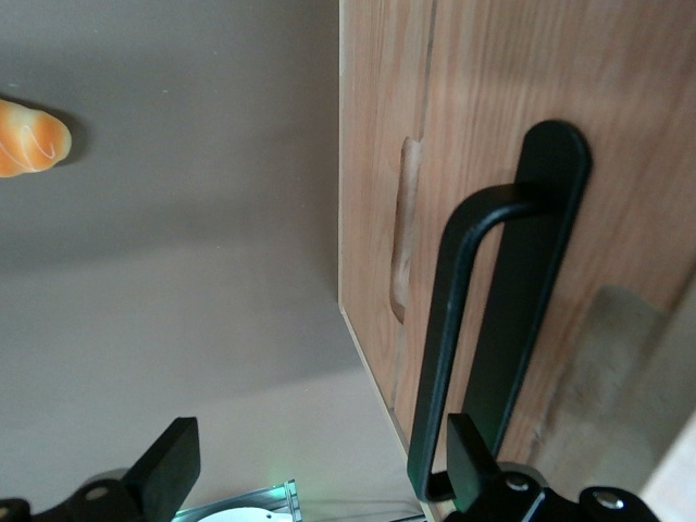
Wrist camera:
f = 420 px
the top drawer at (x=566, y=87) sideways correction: 7.6 centimeters right
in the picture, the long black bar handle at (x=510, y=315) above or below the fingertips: above
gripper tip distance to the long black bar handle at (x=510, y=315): 8.0 centimeters
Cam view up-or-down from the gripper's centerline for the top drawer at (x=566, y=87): up
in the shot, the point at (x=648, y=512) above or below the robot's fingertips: below
